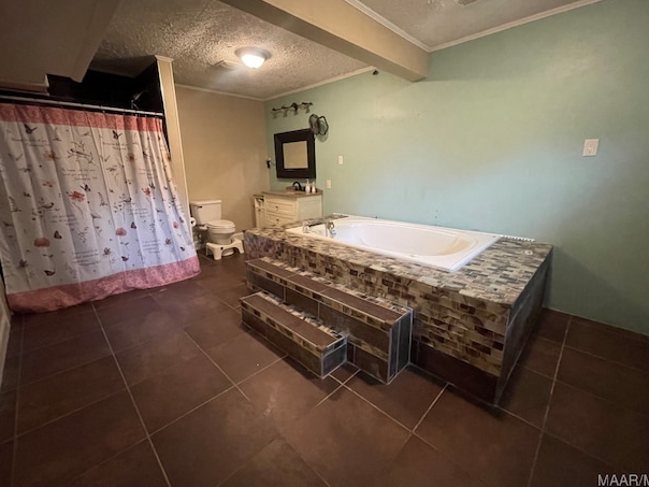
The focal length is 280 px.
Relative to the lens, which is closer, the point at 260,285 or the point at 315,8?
the point at 315,8

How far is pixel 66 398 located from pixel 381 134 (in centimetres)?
315

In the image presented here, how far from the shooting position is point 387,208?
122 inches

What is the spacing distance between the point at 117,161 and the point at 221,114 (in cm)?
176

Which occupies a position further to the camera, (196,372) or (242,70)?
(242,70)

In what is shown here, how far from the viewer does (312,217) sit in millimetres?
3780

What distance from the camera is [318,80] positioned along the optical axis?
3356mm

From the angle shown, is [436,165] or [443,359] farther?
[436,165]

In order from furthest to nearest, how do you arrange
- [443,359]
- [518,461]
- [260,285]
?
[260,285], [443,359], [518,461]

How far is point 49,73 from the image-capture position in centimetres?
249

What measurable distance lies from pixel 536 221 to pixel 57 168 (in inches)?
152

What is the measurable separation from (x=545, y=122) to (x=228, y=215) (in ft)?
12.7

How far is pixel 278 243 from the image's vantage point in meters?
2.37

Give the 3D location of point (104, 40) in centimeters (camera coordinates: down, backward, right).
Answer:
(-162, -223, -175)

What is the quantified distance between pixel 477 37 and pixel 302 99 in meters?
2.22

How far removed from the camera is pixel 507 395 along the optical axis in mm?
1408

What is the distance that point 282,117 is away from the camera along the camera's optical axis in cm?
412

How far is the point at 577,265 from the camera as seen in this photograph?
201 cm

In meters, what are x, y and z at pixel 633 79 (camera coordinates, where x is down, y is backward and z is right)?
(-1.02, -1.65, 1.92)

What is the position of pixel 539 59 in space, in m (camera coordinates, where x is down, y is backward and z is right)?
(-1.33, -1.93, 1.56)

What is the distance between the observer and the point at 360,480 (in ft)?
3.48

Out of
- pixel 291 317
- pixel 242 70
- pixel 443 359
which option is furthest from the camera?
pixel 242 70

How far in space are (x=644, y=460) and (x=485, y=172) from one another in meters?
1.93
